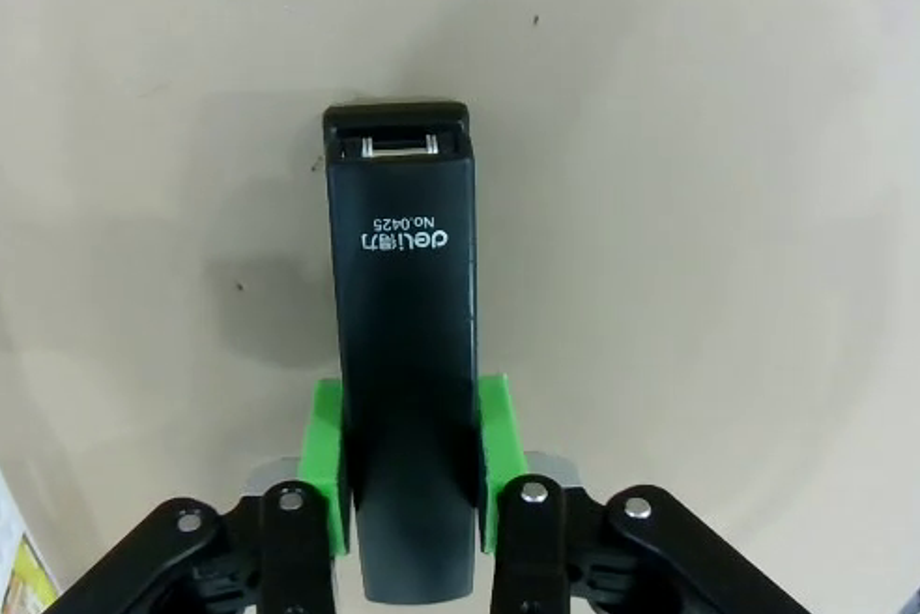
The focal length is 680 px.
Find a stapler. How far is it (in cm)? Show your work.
Location: (399, 326)
Endpoints: (341, 356), (475, 350)
Span in pixels = sqrt((475 - 341)^2 + (356 - 350)^2) = 134 px
Physical span: about 2.5 cm
Depth = focal length * physical span / span in pixels = 680 * 2.5 / 134 = 12.7 cm
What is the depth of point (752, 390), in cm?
19.9
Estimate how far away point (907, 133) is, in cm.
16.0
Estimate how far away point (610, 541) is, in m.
0.096
